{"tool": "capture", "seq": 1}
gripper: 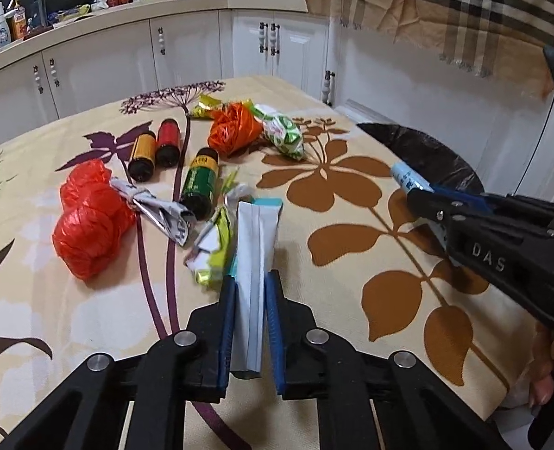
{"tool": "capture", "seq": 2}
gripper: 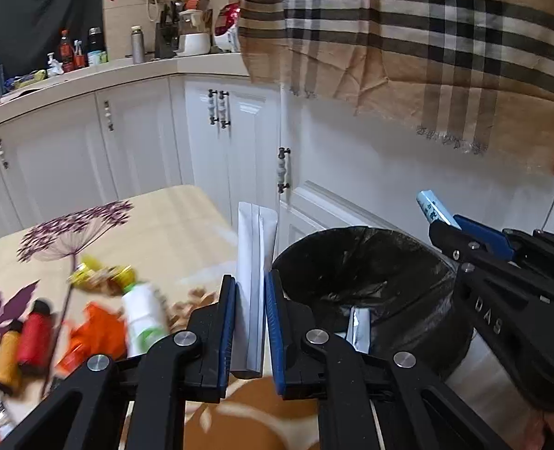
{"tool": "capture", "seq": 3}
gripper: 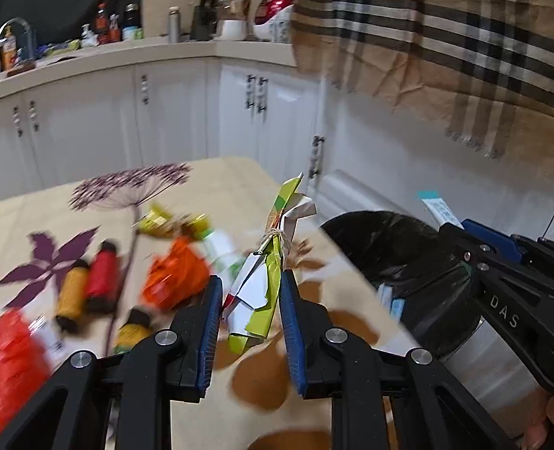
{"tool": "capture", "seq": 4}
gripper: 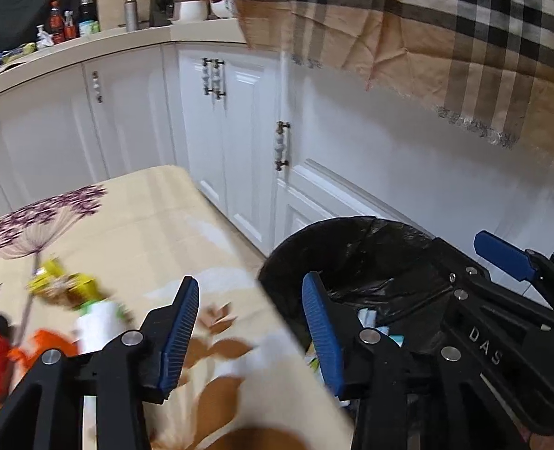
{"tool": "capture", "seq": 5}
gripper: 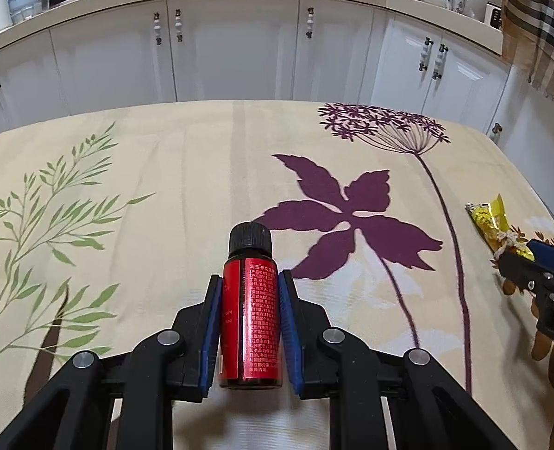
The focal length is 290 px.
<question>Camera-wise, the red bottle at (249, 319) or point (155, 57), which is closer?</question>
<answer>the red bottle at (249, 319)</answer>
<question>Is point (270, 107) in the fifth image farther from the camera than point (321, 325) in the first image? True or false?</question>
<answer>true</answer>
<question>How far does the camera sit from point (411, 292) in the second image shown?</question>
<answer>approximately 38.2 cm</answer>
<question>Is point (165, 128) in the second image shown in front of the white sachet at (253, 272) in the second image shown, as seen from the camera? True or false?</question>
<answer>false</answer>
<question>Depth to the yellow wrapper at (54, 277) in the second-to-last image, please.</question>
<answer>approximately 16.1 cm</answer>
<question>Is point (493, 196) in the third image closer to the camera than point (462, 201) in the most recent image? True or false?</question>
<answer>false</answer>
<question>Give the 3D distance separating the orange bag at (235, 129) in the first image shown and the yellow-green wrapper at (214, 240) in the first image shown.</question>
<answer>approximately 12.5 cm</answer>
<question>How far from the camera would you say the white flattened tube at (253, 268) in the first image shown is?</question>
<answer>approximately 12.4 cm</answer>
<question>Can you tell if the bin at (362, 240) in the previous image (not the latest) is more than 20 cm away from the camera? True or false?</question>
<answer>true</answer>
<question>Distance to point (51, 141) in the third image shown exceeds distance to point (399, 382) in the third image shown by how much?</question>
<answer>approximately 69.0 cm</answer>
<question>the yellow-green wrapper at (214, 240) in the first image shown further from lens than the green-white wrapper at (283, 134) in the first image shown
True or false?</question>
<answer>false</answer>
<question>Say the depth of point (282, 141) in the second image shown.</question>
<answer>approximately 65.9 cm</answer>
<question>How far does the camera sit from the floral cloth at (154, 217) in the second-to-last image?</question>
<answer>approximately 24.2 cm</answer>
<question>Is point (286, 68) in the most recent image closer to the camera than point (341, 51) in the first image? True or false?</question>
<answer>false</answer>
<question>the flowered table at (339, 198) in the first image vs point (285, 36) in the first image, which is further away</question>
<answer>point (285, 36) in the first image</answer>
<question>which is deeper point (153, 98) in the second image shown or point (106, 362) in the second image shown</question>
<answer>point (153, 98) in the second image shown</answer>
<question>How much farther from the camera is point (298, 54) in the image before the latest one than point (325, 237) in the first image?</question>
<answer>21.1 cm</answer>
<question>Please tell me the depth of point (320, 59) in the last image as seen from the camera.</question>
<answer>approximately 90.6 cm</answer>
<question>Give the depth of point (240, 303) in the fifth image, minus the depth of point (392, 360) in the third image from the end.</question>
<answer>2.5 cm</answer>
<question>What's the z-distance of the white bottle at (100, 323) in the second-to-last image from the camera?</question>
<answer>approximately 13.2 cm</answer>
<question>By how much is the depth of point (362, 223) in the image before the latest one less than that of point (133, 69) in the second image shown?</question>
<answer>43.3 cm</answer>
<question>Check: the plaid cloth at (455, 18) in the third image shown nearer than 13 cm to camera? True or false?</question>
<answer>false</answer>
